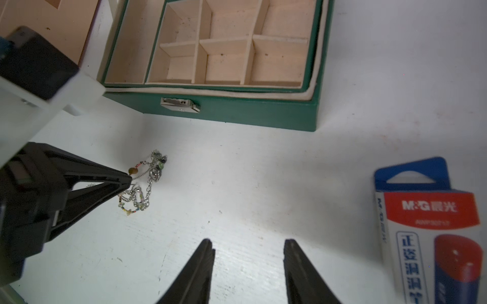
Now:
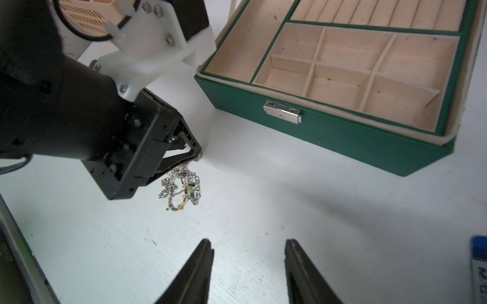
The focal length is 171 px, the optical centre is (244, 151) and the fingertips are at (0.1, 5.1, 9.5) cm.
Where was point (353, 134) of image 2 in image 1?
[246, 108]
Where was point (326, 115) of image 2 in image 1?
[212, 98]
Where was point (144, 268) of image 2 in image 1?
[116, 284]
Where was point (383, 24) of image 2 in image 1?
out of view
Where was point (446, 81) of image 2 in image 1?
[311, 28]
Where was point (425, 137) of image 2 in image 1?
[292, 96]
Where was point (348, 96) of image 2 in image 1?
[240, 67]
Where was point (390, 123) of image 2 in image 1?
[263, 90]
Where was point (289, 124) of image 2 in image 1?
[194, 113]
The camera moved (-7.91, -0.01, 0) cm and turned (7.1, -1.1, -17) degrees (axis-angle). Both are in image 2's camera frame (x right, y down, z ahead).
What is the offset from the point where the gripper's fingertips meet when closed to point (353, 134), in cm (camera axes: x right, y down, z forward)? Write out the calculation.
Same point in image 1: (246, 108)
Lens distortion: small
Without the rotation = (246, 108) rotated by (-7.1, 1.1, 17) degrees = (258, 132)
Disparity in x = 258 - 353 = -95 px
Pixels from centre = 258 - 244 = 14 px
Depth = (focal length * move right - pixels from centre * move ahead) / disparity = (171 * (-7.91) - 14 * 0) / (-95) = (-1352.61 - 0) / (-95) = -1352.61 / (-95) = 14.2 cm
Right of the camera ~ 9.0 cm
Down from the camera ~ -1.2 cm
Offset = (right, down, depth) - fingertips = (9.0, -1.2, 14.2) - (0.1, 5.1, 9.5) = (8.9, -6.3, 4.7) cm
Would the fingertips close on that exact spot? no
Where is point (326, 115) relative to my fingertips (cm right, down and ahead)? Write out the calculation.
Same point in image 1: (212, 98)
Lens distortion: small
Without the rotation = (212, 98) rotated by (-7.1, 1.1, 17) degrees = (230, 114)
Disparity in x = 230 - 326 = -96 px
Pixels from centre = 230 - 244 = -14 px
Depth = (focal length * move right - pixels from centre * move ahead) / disparity = (171 * (-7.91) - (-14) * 0) / (-96) = (-1352.61 - 0) / (-96) = -1352.61 / (-96) = 14.1 cm
Right of the camera ~ 6.8 cm
Down from the camera ~ -2.7 cm
Offset = (right, down, depth) - fingertips = (6.8, -2.7, 14.1) - (0.1, 5.1, 9.5) = (6.7, -7.8, 4.6) cm
Would the fingertips close on that exact spot? no
